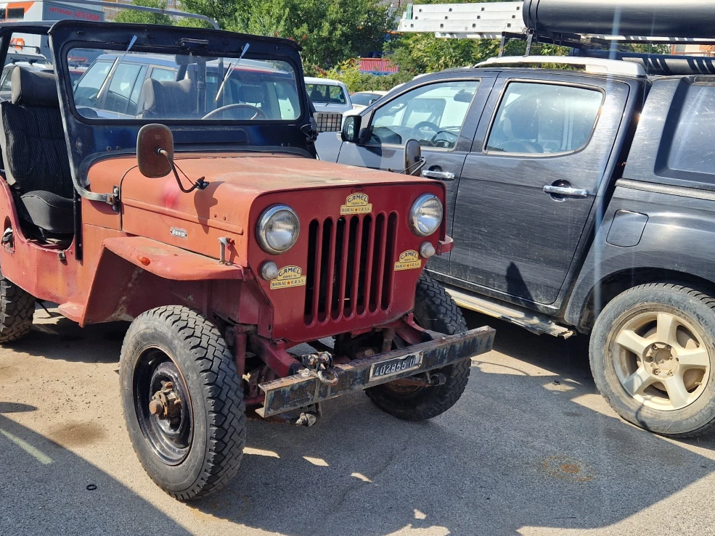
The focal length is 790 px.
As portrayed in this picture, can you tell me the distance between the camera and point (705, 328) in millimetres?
4041

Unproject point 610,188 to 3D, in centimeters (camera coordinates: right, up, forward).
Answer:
(143, 45, 452)

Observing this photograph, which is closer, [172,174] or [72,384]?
[172,174]

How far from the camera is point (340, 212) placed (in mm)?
3256

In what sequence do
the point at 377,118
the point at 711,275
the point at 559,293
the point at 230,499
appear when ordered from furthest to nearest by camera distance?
the point at 377,118 > the point at 559,293 > the point at 711,275 > the point at 230,499

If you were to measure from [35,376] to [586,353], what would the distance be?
11.9 ft

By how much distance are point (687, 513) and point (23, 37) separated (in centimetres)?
526

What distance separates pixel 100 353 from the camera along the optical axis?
4988 mm

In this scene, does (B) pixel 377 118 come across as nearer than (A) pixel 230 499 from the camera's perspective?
No

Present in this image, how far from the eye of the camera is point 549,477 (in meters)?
3.77

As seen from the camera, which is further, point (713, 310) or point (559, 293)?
point (559, 293)

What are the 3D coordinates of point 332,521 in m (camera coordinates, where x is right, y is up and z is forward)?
(-0.10, -1.05, 3.26)

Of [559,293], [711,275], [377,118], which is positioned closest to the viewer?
[711,275]

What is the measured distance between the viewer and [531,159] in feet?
16.0

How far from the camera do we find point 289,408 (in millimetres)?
3033

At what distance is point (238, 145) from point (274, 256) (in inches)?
56.1

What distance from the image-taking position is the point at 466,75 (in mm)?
5465

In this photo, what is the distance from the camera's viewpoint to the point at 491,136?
5164 millimetres

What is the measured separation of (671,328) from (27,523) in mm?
3244

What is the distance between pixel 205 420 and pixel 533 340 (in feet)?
11.0

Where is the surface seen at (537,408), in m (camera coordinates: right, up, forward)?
(1.03, -0.81, 4.55)

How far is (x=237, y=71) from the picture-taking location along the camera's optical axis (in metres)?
4.43

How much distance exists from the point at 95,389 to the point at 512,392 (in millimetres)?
2440
